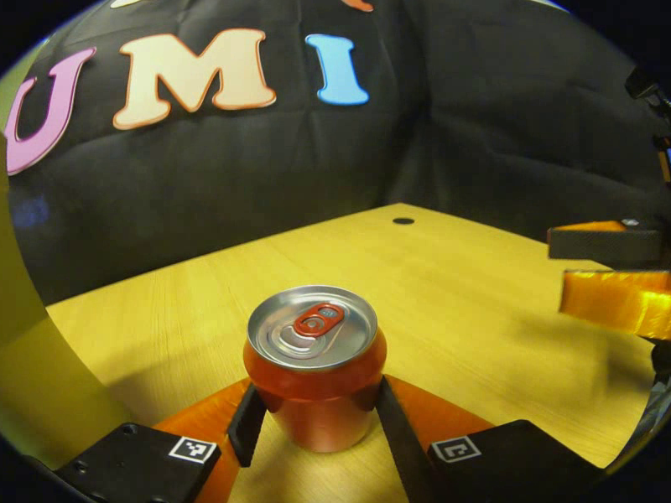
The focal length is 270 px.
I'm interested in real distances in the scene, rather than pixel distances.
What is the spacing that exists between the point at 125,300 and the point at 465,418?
18.58 inches

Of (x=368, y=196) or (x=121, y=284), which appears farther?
(x=368, y=196)

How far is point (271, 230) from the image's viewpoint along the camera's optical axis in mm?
620

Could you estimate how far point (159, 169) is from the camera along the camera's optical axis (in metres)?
0.414

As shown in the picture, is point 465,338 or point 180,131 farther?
point 180,131

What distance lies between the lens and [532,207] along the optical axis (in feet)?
2.045

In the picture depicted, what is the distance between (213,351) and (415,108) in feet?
2.776

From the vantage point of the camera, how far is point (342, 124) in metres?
0.615

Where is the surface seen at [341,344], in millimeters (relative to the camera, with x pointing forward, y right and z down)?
(93, 3, 38)

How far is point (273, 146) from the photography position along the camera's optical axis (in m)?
0.540

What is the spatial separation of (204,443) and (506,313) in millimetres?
345

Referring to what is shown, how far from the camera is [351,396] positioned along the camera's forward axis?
88 millimetres

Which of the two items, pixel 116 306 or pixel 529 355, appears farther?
pixel 116 306

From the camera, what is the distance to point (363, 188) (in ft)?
2.394

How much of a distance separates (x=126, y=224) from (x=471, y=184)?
857 mm

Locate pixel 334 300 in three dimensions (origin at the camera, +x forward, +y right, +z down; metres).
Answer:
(0.112, 0.000, 0.024)

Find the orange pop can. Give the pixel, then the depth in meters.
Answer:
[314,377], 0.083 meters

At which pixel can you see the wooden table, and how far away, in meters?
(460, 293), 0.339 meters

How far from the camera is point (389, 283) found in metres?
0.376
